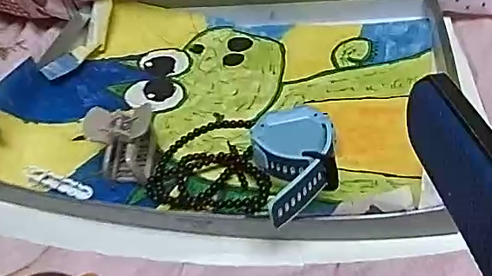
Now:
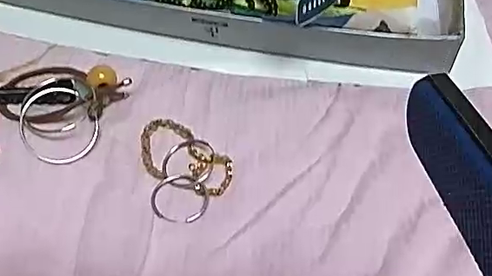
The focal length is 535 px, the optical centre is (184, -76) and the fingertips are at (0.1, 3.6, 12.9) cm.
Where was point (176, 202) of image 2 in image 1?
out of view
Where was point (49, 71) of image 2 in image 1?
out of view
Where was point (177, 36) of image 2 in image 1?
[169, 230]
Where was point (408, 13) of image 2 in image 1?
[401, 193]
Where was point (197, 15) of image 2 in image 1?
[182, 215]
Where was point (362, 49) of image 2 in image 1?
[358, 228]
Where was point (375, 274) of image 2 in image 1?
out of view
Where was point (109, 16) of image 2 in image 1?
[100, 214]
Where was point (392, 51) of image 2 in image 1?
[390, 227]
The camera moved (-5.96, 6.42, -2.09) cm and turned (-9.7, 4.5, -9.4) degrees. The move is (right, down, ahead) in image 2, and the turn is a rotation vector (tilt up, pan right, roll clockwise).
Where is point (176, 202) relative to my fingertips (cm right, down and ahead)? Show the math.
In image 1: out of view, so can't triangulate
Depth by eye: about 24.8 cm
Right of the camera: about -0.4 cm
Down from the camera: about 14.3 cm
Offset = (right, down, depth) - fingertips = (-0.4, 14.3, 24.8) - (0.1, 3.6, 12.9) = (-0.5, 10.7, 11.9) cm
Is that point where the fingertips would close? no
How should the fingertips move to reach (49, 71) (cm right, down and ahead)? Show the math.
In image 1: out of view, so can't triangulate
Depth by eye: about 32.7 cm
Right of the camera: about -8.6 cm
Down from the camera: about 9.5 cm
Offset = (right, down, depth) - fingertips = (-8.6, 9.5, 32.7) - (0.1, 3.6, 12.9) = (-8.7, 5.9, 19.8) cm
Is that point where the fingertips would close? no
